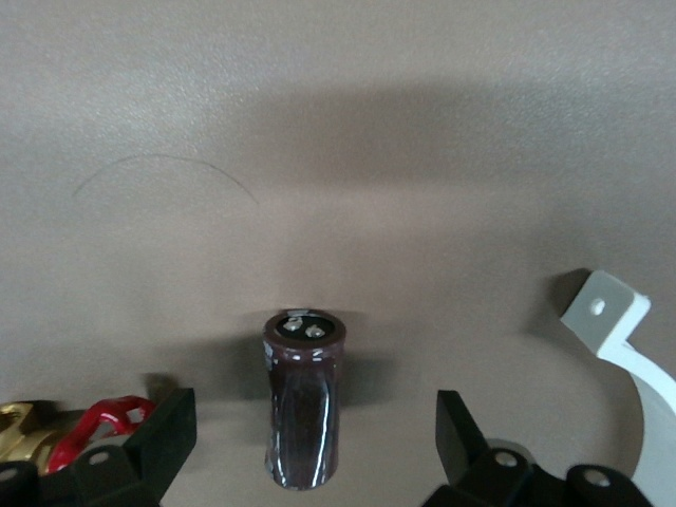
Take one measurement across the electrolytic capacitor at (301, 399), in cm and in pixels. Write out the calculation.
Real span ≈ 2.5 cm
Opposite edges: (270, 399), (339, 399)
Span in pixels = 339 − 270 = 69 px
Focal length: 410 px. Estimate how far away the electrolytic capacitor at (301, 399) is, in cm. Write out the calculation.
Depth = focal length × real span / span in pixels = 410 × 2.5 / 69 = 14.9 cm
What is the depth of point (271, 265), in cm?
15.5
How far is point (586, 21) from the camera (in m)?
0.132
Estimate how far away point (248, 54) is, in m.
0.132
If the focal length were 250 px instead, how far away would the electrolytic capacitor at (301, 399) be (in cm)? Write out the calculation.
Depth = focal length × real span / span in pixels = 250 × 2.5 / 69 = 9.1 cm
